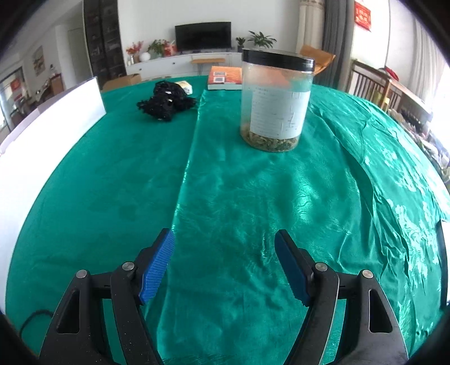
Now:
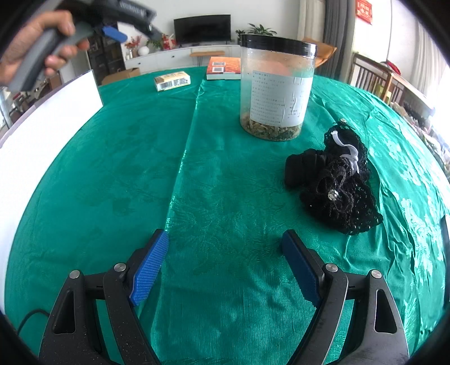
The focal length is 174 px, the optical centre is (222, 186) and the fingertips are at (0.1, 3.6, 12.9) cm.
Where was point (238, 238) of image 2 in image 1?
[239, 243]
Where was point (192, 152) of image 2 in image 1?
[195, 163]
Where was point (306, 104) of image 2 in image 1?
[304, 117]
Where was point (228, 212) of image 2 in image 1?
[229, 219]
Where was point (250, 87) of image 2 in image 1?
[250, 100]
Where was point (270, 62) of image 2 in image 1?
[270, 77]
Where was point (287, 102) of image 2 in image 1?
[286, 115]
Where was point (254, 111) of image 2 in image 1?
[254, 123]
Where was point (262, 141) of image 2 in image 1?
[261, 152]
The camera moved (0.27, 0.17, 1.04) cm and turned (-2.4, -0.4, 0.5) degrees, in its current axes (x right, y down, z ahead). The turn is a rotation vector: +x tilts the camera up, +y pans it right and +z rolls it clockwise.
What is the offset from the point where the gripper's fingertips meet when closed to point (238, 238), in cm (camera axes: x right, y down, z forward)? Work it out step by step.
Same point in image 1: (239, 243)
Lens distortion: small
Without the rotation = (239, 243) rotated by (2.4, 0.4, -0.5) degrees = (240, 235)
Parallax in y = 235 - 238 = -3 px, too small to triangulate
Depth ≈ 11.7 cm
Right of the camera ≈ 1.2 cm
Down from the camera ≈ 3.7 cm
Offset = (right, down, depth) - fingertips = (1.2, 3.7, 11.7) - (0.1, 3.6, 12.9) = (1.1, 0.1, -1.2) cm
Between the fingers? yes
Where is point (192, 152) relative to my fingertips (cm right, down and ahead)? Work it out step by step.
Same point in image 1: (195, 163)
Lens distortion: small
Without the rotation = (195, 163) rotated by (2.4, 0.4, -0.5) degrees = (196, 156)
Parallax in x = 196 - 192 = 4 px, too small to triangulate
Depth ≈ 17.7 cm
Right of the camera = (x - centre x) * depth / focal length = (192 - 222) * 17.7 / 174 = -3.1 cm
Down from the camera = (y - centre y) * depth / focal length = (152 - 186) * 17.7 / 174 = -3.5 cm
Offset = (right, down, depth) - fingertips = (-3.1, -3.5, 17.7) - (0.1, 3.6, 12.9) = (-3.2, -7.1, 4.8) cm
Between the fingers? no
